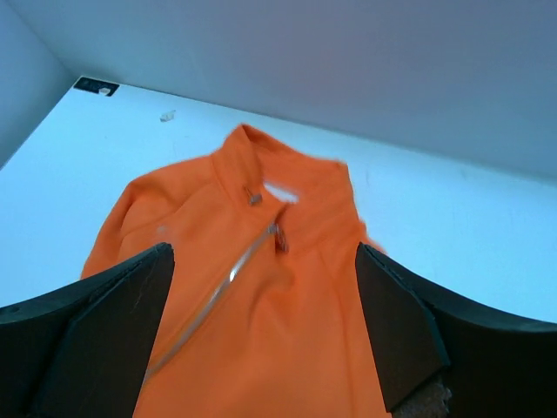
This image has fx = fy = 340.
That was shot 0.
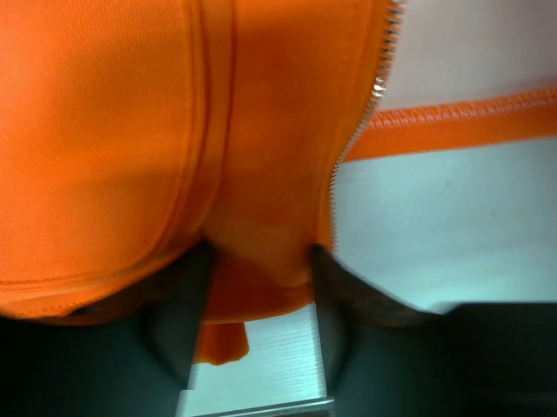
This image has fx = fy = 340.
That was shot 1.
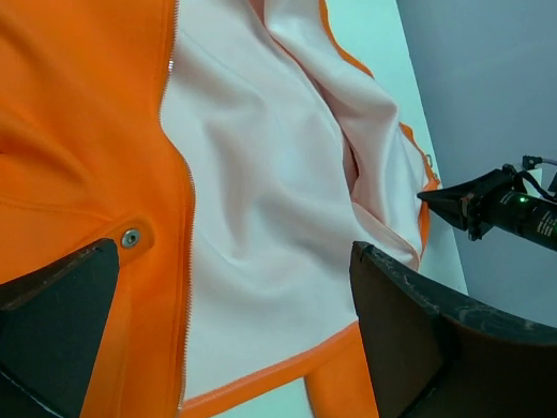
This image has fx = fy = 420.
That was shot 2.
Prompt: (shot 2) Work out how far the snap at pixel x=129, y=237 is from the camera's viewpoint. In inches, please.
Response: roughly 10.6 in

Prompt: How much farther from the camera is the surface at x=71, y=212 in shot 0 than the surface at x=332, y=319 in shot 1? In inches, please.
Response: 18.7 in

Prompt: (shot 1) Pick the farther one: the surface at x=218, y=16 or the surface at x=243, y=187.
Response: the surface at x=243, y=187

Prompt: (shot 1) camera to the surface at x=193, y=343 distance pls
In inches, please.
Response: roughly 4.5 in

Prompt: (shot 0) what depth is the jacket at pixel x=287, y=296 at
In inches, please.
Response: roughly 16.2 in

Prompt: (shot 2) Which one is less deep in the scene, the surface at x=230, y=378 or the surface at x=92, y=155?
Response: the surface at x=92, y=155

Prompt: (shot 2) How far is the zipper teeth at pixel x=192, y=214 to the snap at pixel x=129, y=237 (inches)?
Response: roughly 3.1 in

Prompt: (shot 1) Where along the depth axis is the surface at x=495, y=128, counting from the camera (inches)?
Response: roughly 5.4 in

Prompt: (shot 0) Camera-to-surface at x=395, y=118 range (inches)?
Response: roughly 19.0 in

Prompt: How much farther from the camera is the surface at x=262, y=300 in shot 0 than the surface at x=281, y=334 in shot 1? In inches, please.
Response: 8.2 in

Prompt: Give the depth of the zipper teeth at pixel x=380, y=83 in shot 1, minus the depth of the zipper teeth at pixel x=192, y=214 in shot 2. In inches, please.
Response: -8.7 in

